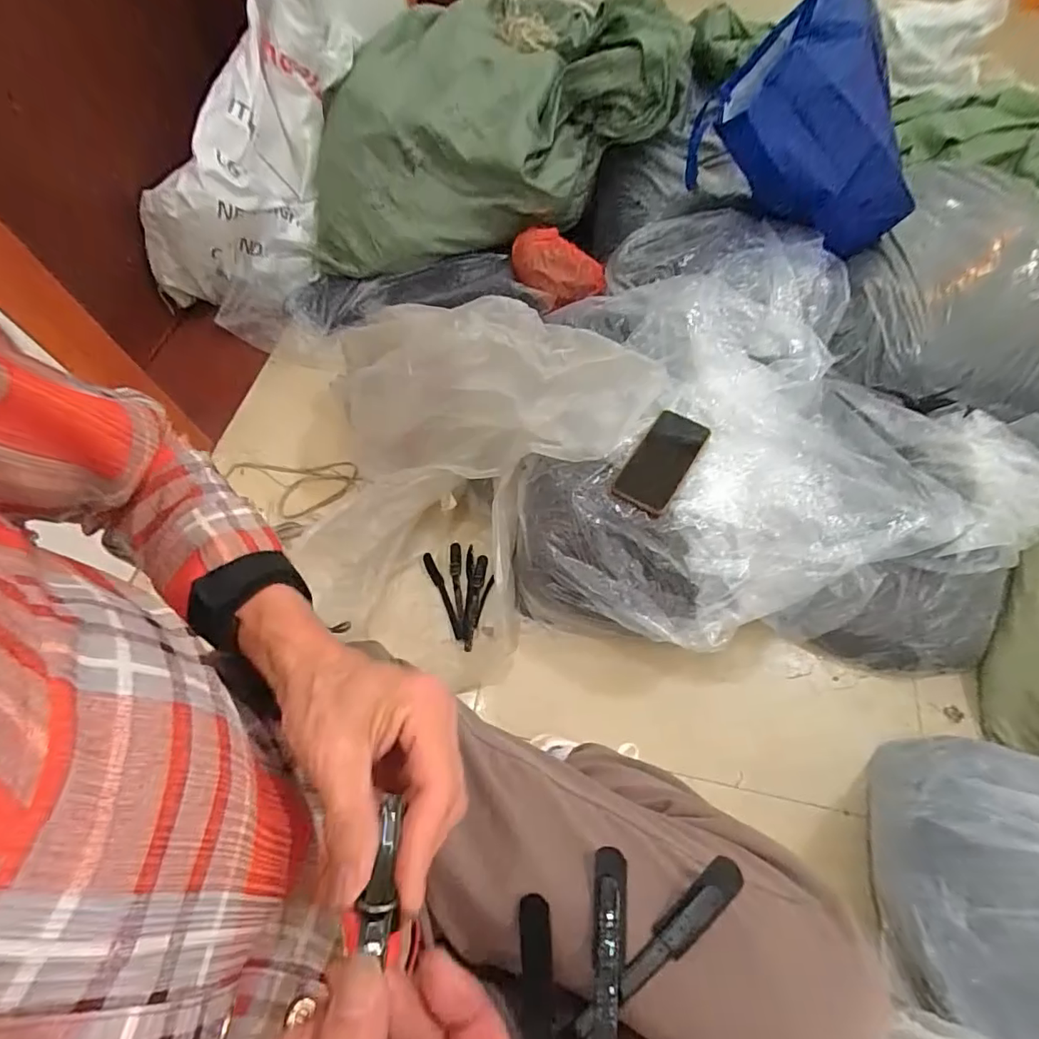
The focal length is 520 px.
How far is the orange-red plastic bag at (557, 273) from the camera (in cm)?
94.3
